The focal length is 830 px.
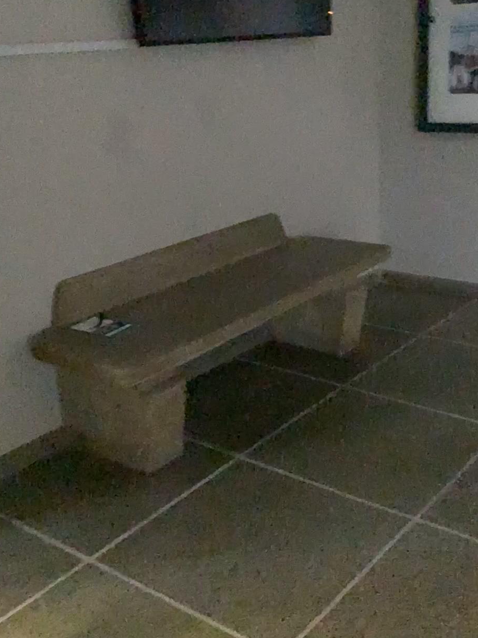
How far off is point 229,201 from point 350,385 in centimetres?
97

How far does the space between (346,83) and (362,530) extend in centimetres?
247

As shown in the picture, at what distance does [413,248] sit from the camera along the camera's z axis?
4650 mm

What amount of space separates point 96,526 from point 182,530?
0.88 ft

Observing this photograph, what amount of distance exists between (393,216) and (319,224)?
0.61 meters

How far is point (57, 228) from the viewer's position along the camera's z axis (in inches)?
116

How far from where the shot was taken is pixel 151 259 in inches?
131

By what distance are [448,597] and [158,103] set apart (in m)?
2.06

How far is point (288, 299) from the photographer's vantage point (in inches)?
128

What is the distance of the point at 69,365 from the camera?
112 inches

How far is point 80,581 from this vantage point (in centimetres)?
234

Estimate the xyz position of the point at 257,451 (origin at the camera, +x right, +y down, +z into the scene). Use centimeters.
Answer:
(6, 47, 300)

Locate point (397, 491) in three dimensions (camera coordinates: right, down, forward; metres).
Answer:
(0.51, 0.55, 2.70)

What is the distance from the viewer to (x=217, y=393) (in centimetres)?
345

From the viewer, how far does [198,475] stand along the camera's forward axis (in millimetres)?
2858

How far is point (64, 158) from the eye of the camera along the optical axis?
2.91 m

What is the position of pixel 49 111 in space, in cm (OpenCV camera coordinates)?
(-65, -71, 282)
